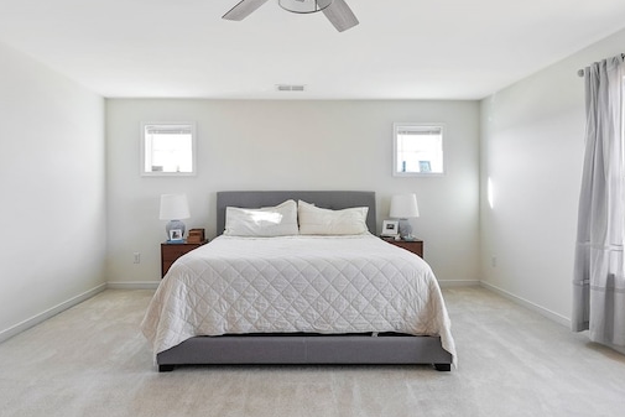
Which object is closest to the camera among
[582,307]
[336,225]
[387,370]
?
[387,370]

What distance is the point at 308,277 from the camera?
263 cm

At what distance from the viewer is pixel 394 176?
4948 millimetres

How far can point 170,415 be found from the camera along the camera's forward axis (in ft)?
6.75

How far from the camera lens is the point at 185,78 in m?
3.92

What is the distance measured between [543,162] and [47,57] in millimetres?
4790

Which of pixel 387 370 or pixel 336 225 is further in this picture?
pixel 336 225

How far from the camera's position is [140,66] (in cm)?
352

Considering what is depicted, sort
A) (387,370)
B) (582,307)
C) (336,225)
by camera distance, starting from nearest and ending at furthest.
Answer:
1. (387,370)
2. (582,307)
3. (336,225)

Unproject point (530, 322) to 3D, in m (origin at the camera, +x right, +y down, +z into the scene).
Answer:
(2.02, 1.05, 3.60)

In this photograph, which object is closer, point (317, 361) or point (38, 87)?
point (317, 361)

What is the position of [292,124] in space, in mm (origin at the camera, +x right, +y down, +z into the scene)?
(-262, -1100, 4873)

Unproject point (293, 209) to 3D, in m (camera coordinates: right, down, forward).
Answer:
(-0.23, 0.01, 4.52)

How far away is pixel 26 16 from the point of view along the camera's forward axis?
2.54 meters

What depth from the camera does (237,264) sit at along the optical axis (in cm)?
265

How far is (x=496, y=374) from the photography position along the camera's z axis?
255 cm

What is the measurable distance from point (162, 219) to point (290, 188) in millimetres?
1614

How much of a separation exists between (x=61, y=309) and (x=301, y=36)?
11.7 feet

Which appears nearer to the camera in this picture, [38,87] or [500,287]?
[38,87]

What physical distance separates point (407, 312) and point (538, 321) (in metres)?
1.83

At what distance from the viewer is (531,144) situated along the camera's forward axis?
3.96 m

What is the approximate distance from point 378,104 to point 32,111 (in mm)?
3798

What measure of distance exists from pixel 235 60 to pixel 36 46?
164 cm
